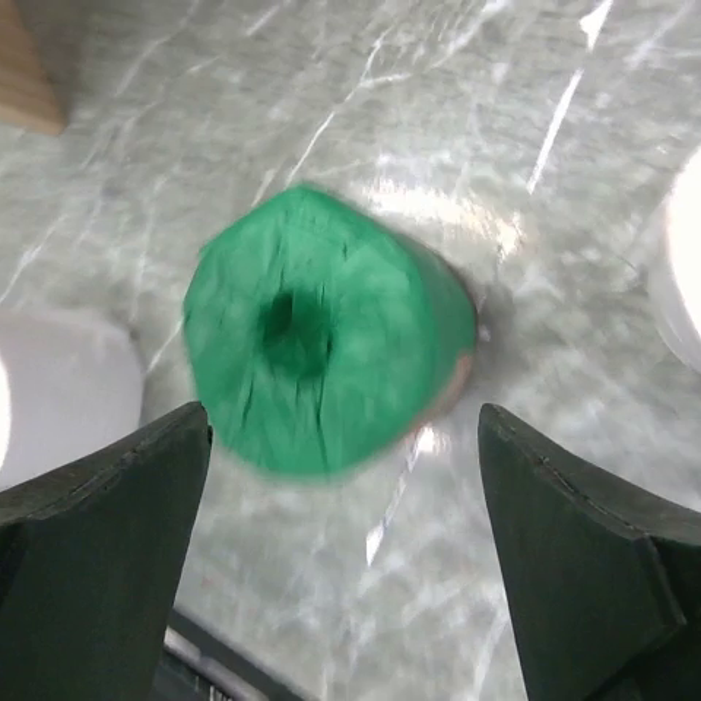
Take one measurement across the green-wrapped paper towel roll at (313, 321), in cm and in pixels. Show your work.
Real size ≈ 10.7 cm
Edges: (243, 217), (393, 440)
Size in the image = √((393 − 243)² + (440 − 217)²) = 269 px
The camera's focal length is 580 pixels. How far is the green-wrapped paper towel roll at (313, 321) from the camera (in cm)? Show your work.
Depth = focal length × real size / size in the image = 580 × 10.7 / 269 = 23.1 cm
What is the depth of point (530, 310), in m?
0.298
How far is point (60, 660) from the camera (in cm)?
7.9
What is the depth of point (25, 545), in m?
0.070
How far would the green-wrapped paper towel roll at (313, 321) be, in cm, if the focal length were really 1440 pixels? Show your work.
Depth = focal length × real size / size in the image = 1440 × 10.7 / 269 = 57.3 cm
